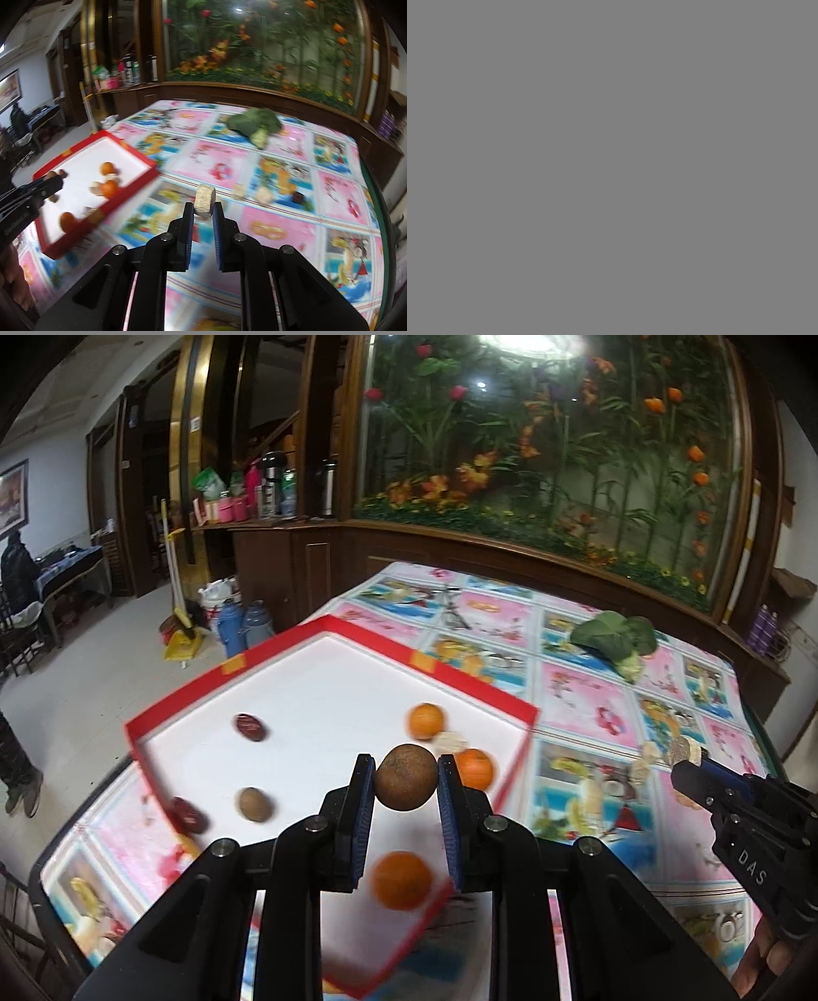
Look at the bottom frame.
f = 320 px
Width of the round brown fruit at (407, 776) please. Use centimeters. A rough figure will do. -> 2 cm
Please give distance of the round brown fruit at (407, 776) from the small brown fruit at (253, 803). Use centimeters. A rough figure will do. -> 12 cm
Figure out whether the red-rimmed white tray at (327, 689) or the small brown fruit at (253, 803) is nearer the camera. -> the small brown fruit
